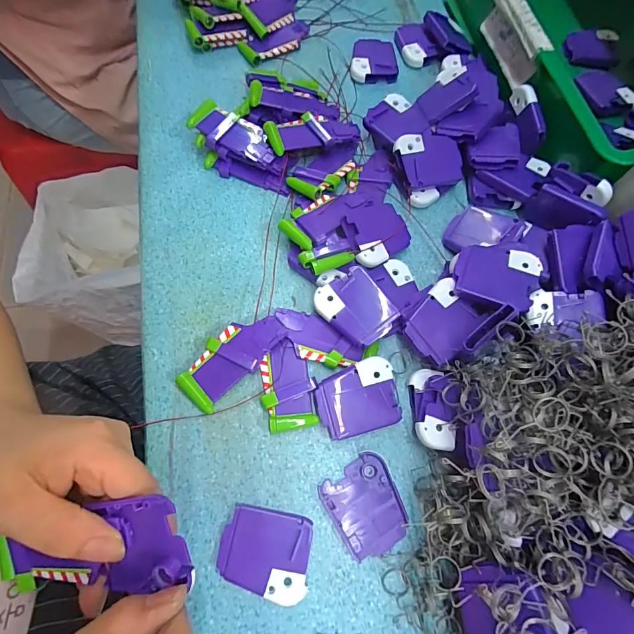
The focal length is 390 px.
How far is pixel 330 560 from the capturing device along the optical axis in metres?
0.27

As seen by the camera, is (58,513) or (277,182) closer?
(58,513)

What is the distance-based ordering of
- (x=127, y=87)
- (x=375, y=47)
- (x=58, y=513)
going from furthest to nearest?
1. (x=127, y=87)
2. (x=375, y=47)
3. (x=58, y=513)

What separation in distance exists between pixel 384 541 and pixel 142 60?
1.748 feet

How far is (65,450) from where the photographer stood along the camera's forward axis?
0.635 ft

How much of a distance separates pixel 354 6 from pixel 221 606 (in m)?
0.62

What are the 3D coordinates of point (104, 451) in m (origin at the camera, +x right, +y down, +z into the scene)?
(-0.110, 0.069, 0.201)

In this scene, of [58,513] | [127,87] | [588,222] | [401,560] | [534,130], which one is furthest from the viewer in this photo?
[127,87]

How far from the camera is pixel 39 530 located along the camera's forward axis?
18.5 cm

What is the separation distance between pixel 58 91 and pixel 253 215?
0.48 metres

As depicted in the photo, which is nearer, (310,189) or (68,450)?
(68,450)

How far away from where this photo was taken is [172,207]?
366 millimetres

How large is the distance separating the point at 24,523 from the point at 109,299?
57.7 centimetres

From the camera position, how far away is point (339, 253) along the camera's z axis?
33.1 centimetres

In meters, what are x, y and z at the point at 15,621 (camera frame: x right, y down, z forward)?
(-0.181, 0.183, 0.233)

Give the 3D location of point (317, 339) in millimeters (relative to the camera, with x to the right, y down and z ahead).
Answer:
(0, 18, 316)

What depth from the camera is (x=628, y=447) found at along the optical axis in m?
0.20

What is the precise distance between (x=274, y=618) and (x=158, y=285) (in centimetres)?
26.4

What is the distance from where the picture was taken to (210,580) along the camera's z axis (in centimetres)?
26.2

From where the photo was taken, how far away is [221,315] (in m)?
0.33

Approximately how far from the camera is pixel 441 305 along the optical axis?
30.5cm

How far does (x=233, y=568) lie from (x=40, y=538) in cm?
12.4

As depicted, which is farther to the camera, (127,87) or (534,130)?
(127,87)
